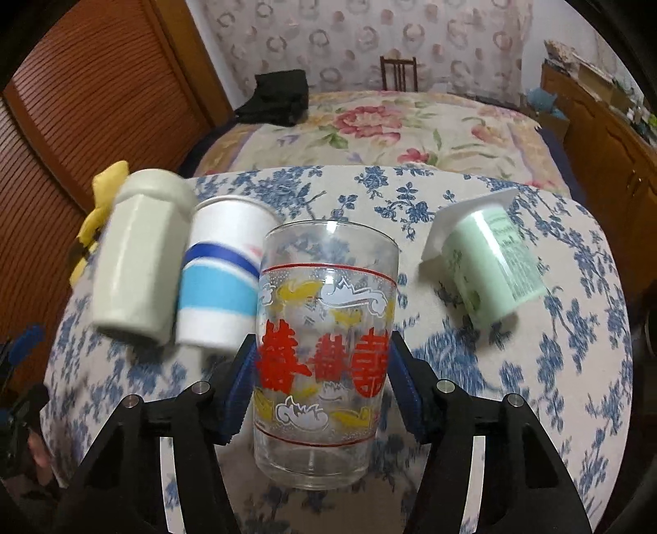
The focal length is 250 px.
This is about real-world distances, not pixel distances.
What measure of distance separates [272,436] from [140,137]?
1.05 metres

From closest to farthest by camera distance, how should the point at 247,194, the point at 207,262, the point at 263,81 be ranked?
the point at 207,262 → the point at 247,194 → the point at 263,81

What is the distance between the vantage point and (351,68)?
4.349 feet

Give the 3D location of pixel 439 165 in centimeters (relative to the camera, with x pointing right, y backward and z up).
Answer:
(32.1, -59.5, 29.1)

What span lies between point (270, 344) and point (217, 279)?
56 mm

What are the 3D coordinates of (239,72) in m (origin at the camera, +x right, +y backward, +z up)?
(-0.649, -1.452, 1.573)

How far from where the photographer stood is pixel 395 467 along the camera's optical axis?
0.10 metres

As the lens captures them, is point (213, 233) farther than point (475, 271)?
Yes

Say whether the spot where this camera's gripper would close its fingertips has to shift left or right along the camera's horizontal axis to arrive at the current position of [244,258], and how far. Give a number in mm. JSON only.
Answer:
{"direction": "left", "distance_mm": 43}

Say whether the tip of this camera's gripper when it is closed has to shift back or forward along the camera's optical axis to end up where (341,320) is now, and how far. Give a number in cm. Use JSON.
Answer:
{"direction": "back", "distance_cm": 4.7}

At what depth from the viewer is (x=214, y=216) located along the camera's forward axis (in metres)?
0.14

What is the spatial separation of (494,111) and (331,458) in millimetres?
1214

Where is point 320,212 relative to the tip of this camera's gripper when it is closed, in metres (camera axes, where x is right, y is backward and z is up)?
(-0.002, -0.077, 0.086)

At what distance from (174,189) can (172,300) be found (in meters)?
0.09

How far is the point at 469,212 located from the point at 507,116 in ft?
3.60

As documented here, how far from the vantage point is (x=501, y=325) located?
0.13 m

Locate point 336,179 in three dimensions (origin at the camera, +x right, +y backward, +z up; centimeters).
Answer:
(1.4, -22.5, 8.7)

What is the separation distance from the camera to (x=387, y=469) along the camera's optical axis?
101 millimetres

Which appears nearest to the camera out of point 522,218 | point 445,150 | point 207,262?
point 207,262

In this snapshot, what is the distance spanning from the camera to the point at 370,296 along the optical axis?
0.287 feet

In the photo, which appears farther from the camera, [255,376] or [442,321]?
[442,321]

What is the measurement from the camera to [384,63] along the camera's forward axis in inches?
48.30

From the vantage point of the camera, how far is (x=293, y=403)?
0.08 metres

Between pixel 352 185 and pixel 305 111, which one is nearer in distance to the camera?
pixel 352 185

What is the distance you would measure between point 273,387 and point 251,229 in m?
0.09

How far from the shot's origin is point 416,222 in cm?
18.1

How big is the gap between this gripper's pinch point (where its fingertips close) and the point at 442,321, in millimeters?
73
